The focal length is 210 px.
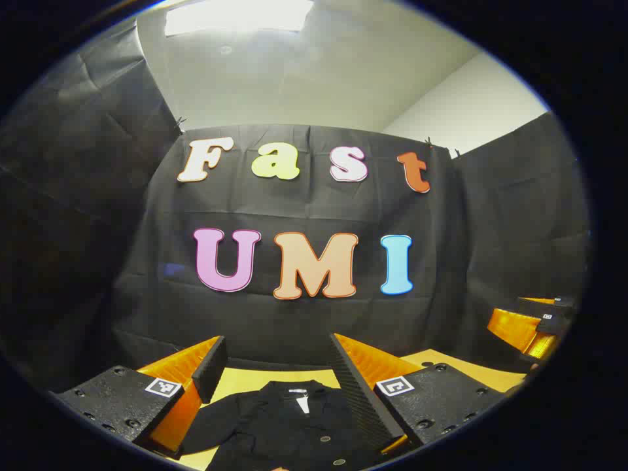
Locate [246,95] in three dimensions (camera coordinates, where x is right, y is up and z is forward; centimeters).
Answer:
(-61.2, 167.2, 161.8)

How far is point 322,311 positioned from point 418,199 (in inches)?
28.48

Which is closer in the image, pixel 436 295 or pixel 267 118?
pixel 436 295

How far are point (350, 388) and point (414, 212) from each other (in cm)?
94.9

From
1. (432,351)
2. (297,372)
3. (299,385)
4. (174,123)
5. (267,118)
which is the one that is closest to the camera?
(299,385)

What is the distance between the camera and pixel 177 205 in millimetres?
824

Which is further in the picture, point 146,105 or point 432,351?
point 432,351

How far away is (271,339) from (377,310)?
44.7 cm

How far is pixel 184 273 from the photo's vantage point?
732mm

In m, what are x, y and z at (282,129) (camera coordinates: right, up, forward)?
(-0.150, 0.667, 0.998)

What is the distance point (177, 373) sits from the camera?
0.07 metres

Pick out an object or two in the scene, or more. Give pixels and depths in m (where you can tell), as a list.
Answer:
- black garment [285, 418]
- yellow worktop [252, 378]: 0.510 m

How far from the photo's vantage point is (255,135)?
0.98 meters

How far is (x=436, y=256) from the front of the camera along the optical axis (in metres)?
0.81

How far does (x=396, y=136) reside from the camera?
1007mm

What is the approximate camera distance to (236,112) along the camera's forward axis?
1.87m

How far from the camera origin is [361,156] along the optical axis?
0.96 meters

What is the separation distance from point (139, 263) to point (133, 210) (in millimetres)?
287
